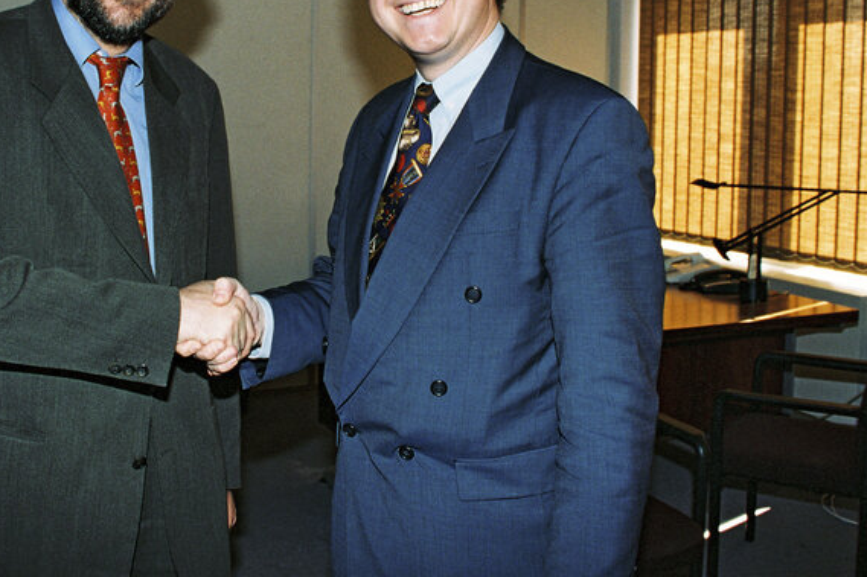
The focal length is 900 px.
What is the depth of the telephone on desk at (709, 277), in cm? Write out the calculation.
Endpoints: (664, 265), (744, 281)
Real size ≈ 38.4 cm
Size in pixels = √((744 − 664)² + (281 − 265)²) = 82 px
Distance = focal length × real size ÷ size in pixels = 900 × 38.4 ÷ 82 = 421.5 cm
